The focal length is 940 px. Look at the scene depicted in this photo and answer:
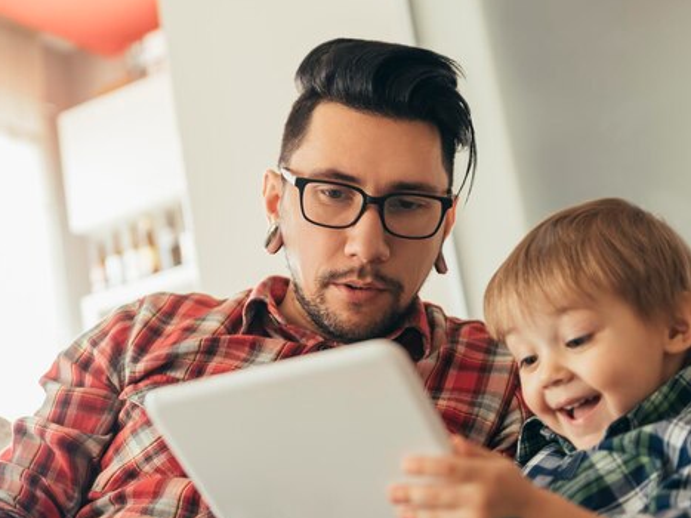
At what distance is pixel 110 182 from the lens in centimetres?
457

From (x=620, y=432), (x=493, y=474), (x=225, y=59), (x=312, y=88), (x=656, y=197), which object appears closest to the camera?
(x=493, y=474)

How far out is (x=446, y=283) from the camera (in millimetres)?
2071

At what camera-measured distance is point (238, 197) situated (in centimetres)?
238

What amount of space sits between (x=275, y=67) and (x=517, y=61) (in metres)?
0.65

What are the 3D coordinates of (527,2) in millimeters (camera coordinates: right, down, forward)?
(398, -562, 2054)

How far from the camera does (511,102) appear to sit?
2.04 m

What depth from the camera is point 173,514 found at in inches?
44.7

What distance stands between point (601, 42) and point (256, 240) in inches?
37.0

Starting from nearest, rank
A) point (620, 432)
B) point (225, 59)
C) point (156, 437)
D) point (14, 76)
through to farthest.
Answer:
point (620, 432), point (156, 437), point (225, 59), point (14, 76)

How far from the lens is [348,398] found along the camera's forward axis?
2.12 feet

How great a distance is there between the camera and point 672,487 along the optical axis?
2.60 ft

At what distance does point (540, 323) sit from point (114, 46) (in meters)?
4.42

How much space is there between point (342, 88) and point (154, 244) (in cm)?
339

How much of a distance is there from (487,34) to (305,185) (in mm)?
897

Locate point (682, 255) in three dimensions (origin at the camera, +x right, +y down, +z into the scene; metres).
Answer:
(0.36, 0.00, 1.01)

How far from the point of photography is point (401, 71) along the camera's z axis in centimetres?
141

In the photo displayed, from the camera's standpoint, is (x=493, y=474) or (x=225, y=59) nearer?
(x=493, y=474)

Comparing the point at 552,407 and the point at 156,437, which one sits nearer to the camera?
the point at 552,407

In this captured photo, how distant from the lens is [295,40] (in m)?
2.36

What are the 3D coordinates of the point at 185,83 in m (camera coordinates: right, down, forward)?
(-0.43, -0.47, 2.52)

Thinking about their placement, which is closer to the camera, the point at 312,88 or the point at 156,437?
the point at 156,437

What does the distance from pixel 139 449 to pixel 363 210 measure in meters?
0.44
